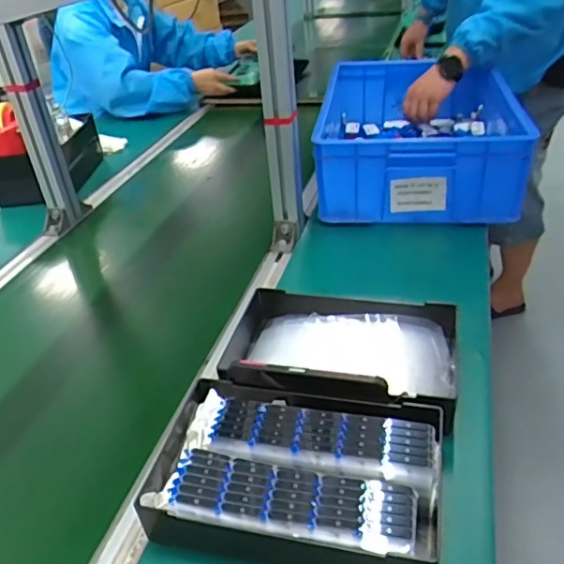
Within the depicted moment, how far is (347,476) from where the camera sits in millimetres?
491

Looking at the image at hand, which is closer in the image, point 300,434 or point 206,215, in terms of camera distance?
point 300,434

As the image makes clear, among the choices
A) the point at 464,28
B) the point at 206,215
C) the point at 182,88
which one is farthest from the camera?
the point at 206,215

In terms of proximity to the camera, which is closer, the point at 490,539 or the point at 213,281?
the point at 490,539

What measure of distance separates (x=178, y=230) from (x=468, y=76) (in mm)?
1018

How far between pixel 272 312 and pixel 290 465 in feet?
0.89

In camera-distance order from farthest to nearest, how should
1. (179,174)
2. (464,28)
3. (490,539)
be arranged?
(179,174) → (464,28) → (490,539)

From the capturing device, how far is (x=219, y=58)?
1.82 m

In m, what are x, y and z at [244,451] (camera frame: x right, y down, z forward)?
(-0.034, 0.155, 0.516)

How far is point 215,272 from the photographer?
1.92 m

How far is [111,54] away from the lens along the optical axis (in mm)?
1493

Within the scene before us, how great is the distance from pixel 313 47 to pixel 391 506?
241.2cm

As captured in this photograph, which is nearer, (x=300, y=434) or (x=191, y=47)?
(x=300, y=434)

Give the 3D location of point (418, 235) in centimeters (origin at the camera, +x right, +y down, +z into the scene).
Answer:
(23.1, -7.9, 95.6)

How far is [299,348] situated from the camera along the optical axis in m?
0.67

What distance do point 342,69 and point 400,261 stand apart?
0.57 metres

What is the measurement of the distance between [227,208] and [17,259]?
91.6cm

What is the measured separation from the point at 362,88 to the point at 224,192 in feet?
2.19

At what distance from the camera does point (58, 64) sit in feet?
5.19

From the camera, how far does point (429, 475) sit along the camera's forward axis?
1.591 feet

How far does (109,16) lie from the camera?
1.55 meters

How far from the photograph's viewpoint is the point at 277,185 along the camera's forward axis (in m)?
0.90

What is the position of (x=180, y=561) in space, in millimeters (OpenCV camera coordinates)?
(-89, 244, 493)
